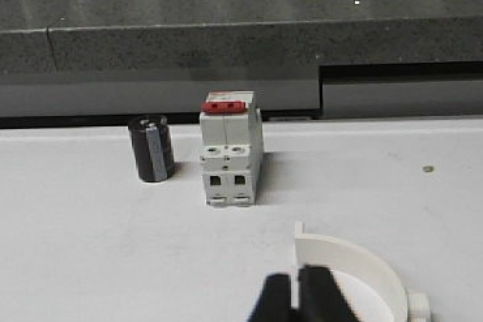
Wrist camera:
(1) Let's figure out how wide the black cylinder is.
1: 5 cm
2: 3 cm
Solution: 2
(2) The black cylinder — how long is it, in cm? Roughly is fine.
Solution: 5 cm.
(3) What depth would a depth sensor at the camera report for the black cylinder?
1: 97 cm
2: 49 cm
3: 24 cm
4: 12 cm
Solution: 2
